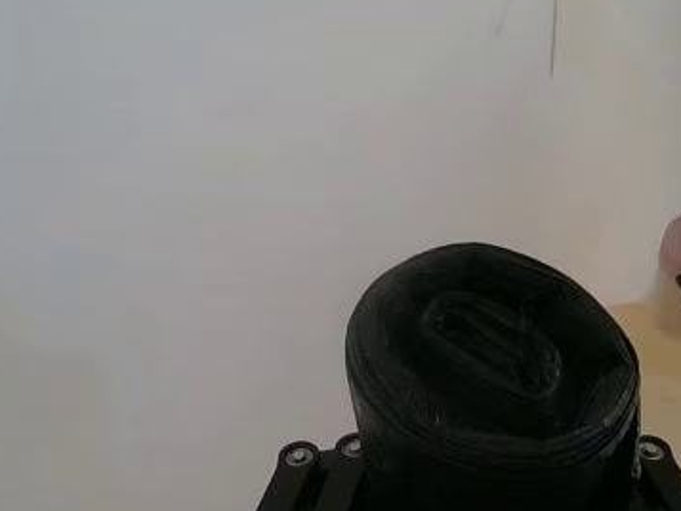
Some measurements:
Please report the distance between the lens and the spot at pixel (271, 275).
30.6 cm
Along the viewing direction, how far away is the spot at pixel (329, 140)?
31.9 cm
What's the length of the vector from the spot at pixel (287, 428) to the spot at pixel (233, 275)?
8.1 cm
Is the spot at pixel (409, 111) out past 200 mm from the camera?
Yep
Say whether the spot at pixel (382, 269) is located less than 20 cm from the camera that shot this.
Nope
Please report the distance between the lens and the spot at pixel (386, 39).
33.6 cm
